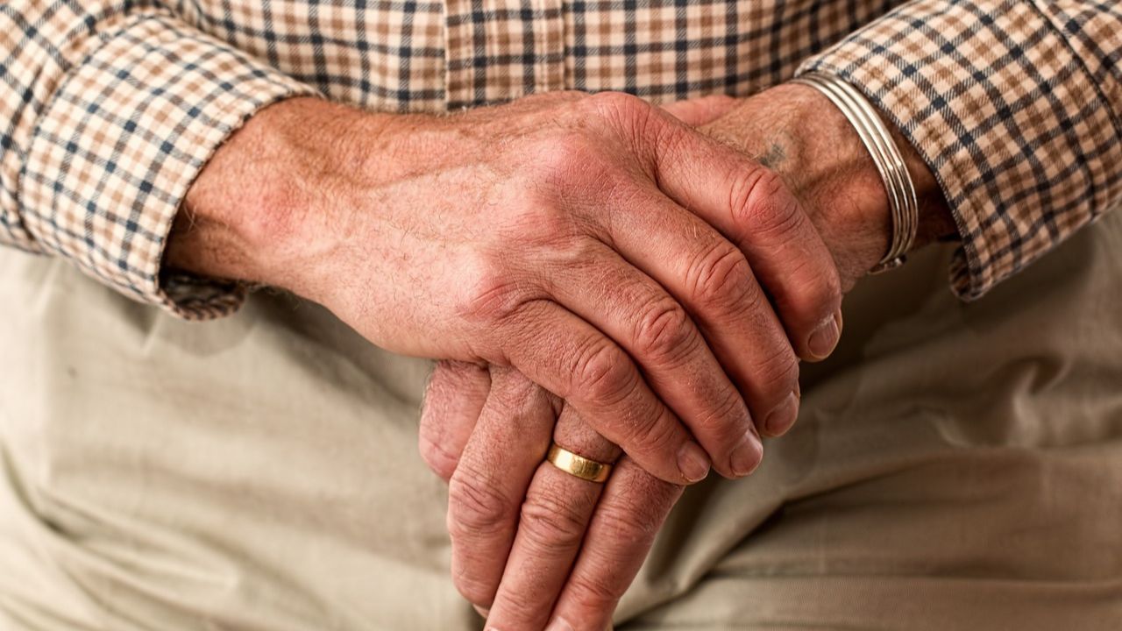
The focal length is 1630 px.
the silver bangle estimated length - 0.06 m
the gold wedding ring end-to-end length - 0.02 m
sensor-to-silver bangle distance - 0.54 m
range to the gold wedding ring - 0.53 m
